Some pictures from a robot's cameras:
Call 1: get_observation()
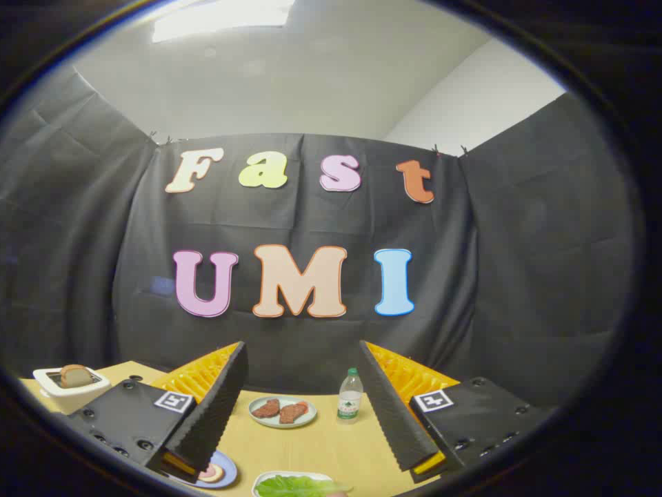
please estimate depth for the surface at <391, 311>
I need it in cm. 83.0
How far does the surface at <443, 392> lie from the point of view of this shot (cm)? 6.5
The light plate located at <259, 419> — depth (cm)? 42.1
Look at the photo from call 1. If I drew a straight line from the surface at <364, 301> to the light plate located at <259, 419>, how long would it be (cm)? 60.8
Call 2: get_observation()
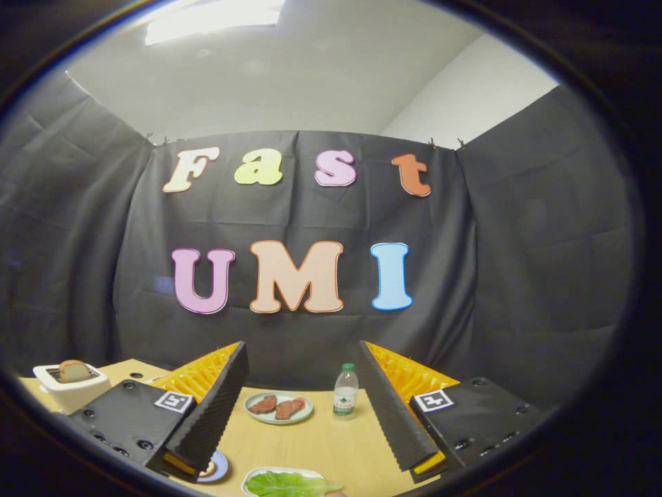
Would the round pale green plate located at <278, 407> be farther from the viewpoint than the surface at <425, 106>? no
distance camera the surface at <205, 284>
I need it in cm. 79.5
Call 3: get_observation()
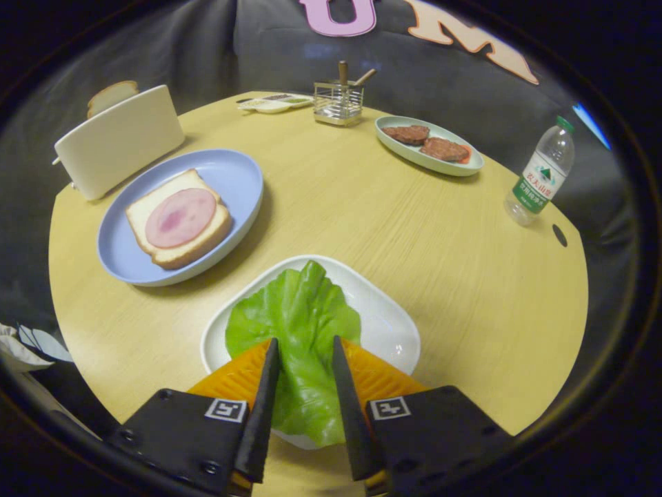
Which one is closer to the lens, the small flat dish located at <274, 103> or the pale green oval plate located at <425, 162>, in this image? pale green oval plate
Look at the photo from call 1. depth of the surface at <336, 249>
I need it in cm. 87.7
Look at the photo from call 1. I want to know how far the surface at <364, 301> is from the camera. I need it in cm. 84.6
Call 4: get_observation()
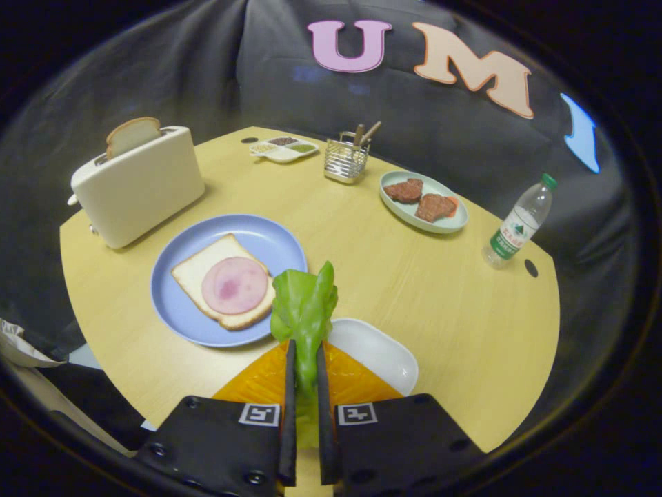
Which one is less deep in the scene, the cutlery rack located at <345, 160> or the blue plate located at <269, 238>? blue plate
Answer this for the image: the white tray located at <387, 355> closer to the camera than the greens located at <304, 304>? no
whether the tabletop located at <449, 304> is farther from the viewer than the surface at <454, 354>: yes
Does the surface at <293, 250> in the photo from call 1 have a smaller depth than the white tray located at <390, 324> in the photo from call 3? no
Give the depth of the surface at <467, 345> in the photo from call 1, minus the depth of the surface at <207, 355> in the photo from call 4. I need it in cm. 61.4
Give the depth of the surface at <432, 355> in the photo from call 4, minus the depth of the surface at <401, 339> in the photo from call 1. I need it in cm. -55.5
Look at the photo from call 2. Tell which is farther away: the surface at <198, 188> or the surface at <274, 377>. surface at <198, 188>
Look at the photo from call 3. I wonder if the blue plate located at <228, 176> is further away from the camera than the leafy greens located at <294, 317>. yes
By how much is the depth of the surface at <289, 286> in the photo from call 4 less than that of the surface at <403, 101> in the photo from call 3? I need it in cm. 32.6
